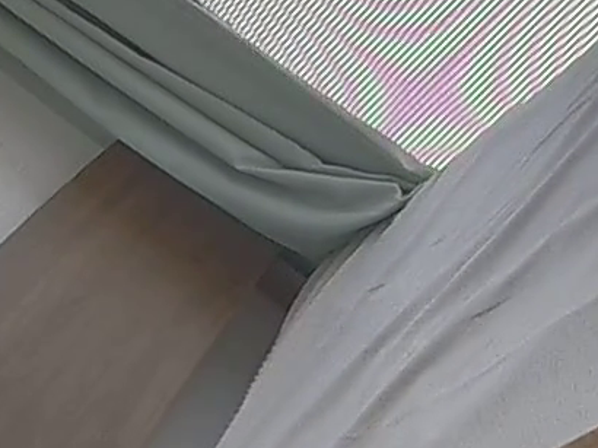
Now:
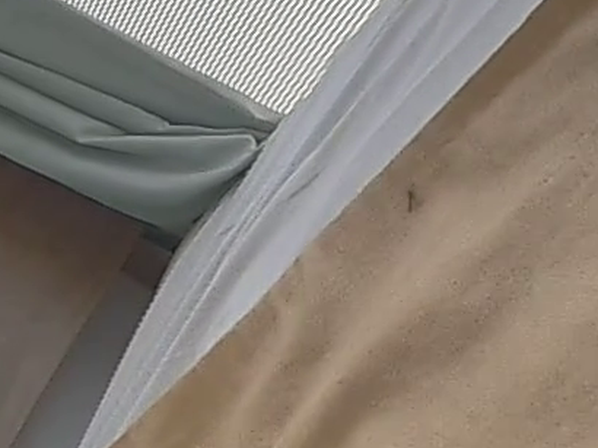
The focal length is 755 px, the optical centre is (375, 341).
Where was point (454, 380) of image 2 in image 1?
out of view
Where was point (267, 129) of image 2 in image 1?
[413, 181]
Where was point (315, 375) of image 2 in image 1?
out of view
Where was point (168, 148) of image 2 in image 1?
[318, 185]
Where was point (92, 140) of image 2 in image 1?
[247, 167]
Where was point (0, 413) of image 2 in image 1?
[134, 412]
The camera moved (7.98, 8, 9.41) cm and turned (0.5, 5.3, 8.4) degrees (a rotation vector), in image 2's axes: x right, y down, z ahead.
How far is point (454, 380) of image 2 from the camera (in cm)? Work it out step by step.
In image 1: out of view, so can't triangulate
Estimated depth ≈ 15.0 cm
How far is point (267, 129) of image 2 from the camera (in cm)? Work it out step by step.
In image 1: (413, 181)
Lens distortion: small
Without the rotation = (413, 181) rotated by (-0.5, -5.3, -8.4) degrees = (320, 189)
Disparity in y = 189 − 129 = 60 px
Pixels from centre = 189 − 341 = -152 px
Depth = (focal length × move down − pixels from centre × move ahead) ÷ disparity = (755 × 8 − (-152) × 9.41) ÷ 60 = (6040 − (-1430.32)) ÷ 60 = 7470.32 ÷ 60 = 124.5 cm
